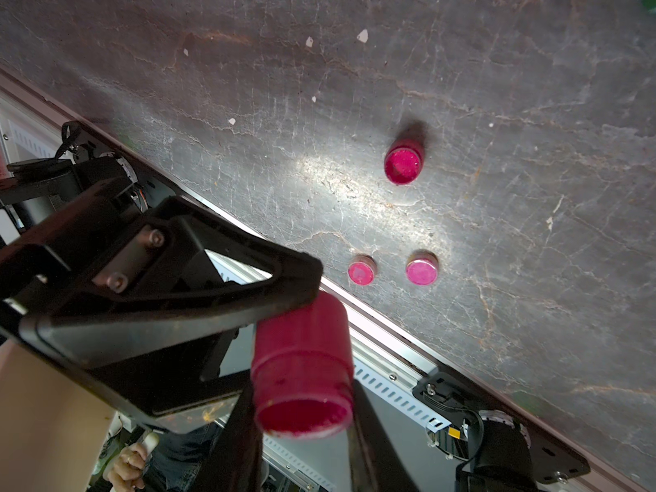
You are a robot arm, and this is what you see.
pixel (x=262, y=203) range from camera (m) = 0.343
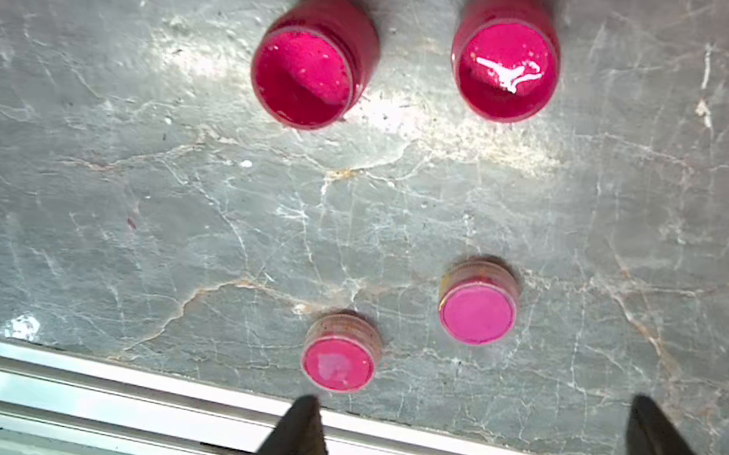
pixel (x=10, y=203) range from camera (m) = 0.248
